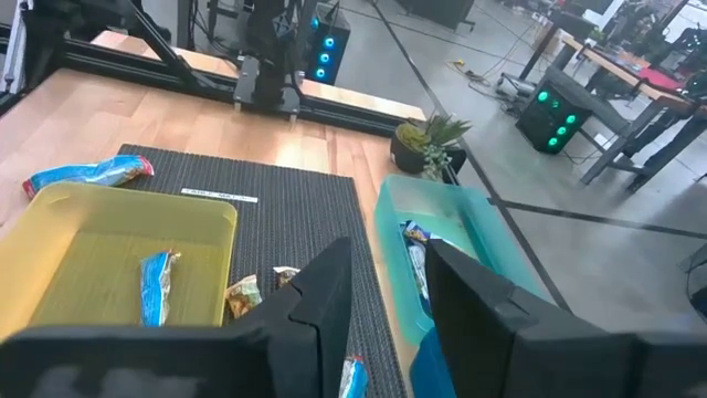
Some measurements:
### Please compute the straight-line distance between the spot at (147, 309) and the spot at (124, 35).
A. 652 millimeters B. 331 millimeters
A.

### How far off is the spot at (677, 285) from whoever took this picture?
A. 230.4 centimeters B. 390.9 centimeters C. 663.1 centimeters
A.

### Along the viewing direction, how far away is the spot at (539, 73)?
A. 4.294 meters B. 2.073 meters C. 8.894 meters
A.

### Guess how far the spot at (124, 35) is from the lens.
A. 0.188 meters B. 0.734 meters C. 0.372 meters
B.

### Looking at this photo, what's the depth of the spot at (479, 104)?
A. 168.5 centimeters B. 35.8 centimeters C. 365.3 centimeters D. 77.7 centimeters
C.

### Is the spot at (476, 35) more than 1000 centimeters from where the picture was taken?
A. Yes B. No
B.

